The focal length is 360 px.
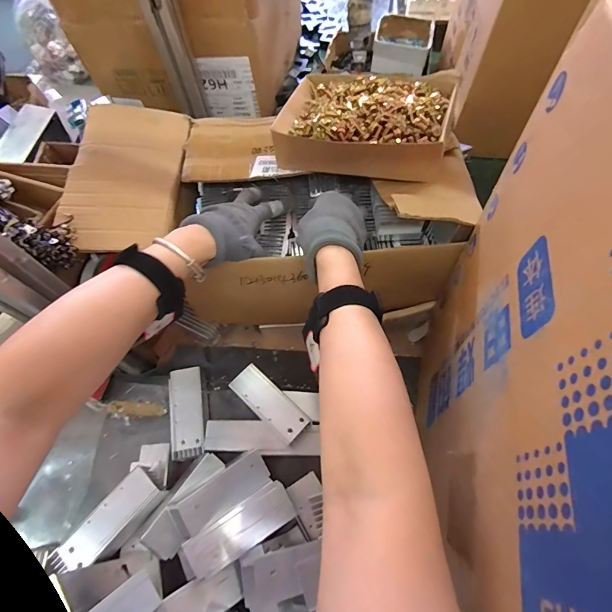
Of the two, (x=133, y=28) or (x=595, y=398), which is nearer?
(x=595, y=398)

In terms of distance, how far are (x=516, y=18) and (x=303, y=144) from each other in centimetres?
33.7

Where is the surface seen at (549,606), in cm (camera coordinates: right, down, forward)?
(9.5, 11.7, 14.2)

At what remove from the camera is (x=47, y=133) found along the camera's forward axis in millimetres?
596

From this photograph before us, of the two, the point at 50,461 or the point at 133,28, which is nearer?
the point at 50,461

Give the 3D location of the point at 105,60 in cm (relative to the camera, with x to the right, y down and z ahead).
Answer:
(-33.7, -41.3, 61.0)

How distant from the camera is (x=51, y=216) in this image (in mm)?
432

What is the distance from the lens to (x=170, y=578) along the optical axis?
1.208 ft

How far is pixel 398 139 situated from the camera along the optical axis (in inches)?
15.70

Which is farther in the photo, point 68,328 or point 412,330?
point 412,330

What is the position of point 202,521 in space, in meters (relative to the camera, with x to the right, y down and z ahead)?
(-0.102, 0.212, 0.357)

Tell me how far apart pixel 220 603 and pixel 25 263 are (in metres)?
0.363

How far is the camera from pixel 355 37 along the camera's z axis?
26.58 inches

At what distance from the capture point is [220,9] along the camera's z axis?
1.746 ft

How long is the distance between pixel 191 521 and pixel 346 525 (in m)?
0.218

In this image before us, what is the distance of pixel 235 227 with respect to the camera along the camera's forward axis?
1.282ft

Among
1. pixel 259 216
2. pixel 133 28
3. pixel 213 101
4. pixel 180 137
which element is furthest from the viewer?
pixel 213 101

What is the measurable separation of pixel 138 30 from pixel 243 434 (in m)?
0.632

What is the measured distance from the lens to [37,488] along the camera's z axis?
1.471ft

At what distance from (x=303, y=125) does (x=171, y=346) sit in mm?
356

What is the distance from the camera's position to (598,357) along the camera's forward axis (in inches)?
5.73

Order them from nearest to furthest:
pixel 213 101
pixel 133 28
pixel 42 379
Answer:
pixel 42 379
pixel 133 28
pixel 213 101

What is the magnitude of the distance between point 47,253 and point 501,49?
2.087 feet
